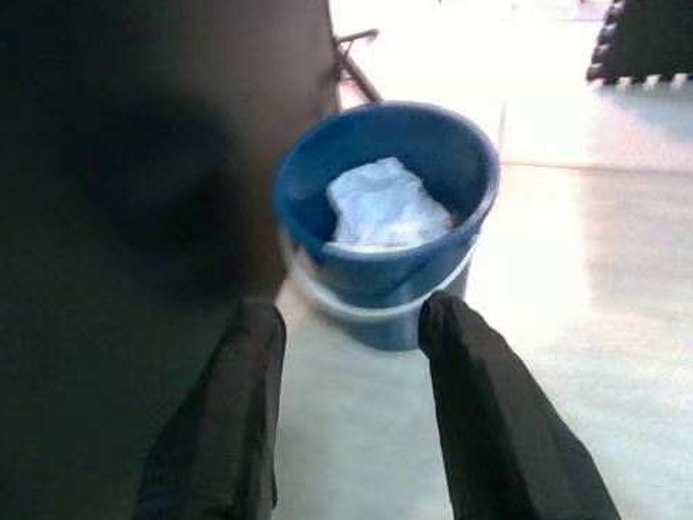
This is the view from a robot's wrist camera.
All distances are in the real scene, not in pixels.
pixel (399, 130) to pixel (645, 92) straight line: 62.9 cm
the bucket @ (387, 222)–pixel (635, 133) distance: 56.8 cm
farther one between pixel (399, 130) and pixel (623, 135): pixel (623, 135)
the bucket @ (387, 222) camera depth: 85.6 cm
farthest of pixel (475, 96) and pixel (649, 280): pixel (475, 96)
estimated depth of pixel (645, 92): 117.3 cm
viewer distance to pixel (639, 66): 113.3 cm
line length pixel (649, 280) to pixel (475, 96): 52.9 cm
